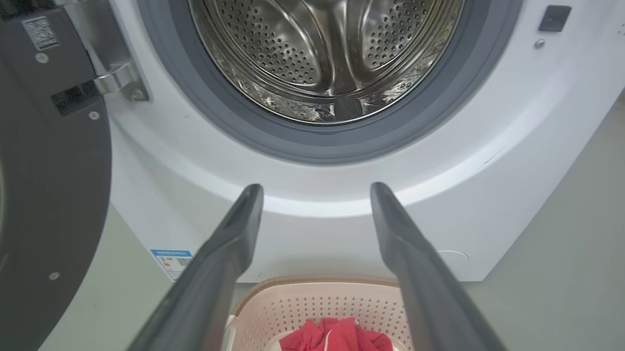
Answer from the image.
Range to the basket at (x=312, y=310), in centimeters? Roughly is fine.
45 centimeters.
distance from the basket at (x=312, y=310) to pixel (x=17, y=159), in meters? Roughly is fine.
The distance is about 0.41 meters.
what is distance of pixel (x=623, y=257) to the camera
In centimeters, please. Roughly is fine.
Close to 55 centimeters.
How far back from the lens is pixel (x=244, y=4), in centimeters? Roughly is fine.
The camera is 59 centimeters from pixel (x=244, y=4).
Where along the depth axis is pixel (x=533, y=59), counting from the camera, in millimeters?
It's 256 millimeters away.
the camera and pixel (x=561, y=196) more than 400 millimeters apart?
Yes
